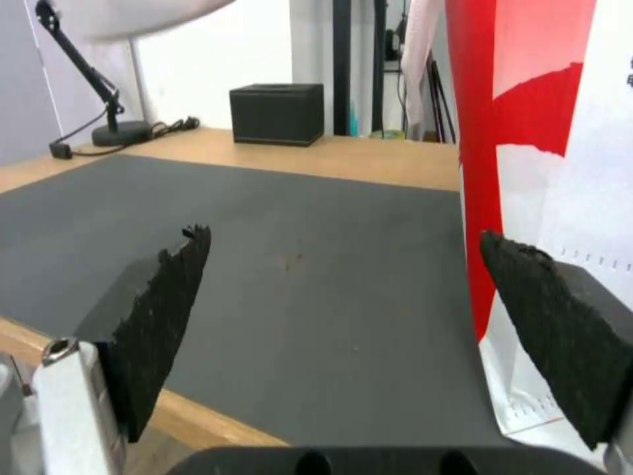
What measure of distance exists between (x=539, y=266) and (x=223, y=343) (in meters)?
0.251

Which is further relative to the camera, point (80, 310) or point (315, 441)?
point (80, 310)

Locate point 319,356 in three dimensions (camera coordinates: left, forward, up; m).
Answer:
(0.000, 0.270, -0.074)

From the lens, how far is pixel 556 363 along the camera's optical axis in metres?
0.089

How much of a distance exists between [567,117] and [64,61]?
4.550 ft

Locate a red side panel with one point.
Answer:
[492, 165]

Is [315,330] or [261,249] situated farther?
[261,249]

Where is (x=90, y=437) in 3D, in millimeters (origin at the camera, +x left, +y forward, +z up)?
(41, 57, -27)

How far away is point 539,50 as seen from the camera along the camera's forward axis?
16.6cm

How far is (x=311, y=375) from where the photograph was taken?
256 mm

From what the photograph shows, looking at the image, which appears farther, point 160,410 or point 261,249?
point 261,249

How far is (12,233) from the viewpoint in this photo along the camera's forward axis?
0.458 m

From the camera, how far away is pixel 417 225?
1.433ft

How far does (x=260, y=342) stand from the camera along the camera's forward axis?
286 millimetres

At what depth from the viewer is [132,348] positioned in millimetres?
81

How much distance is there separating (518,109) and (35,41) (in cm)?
145.1

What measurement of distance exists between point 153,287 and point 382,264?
0.988ft

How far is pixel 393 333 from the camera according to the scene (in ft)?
0.939
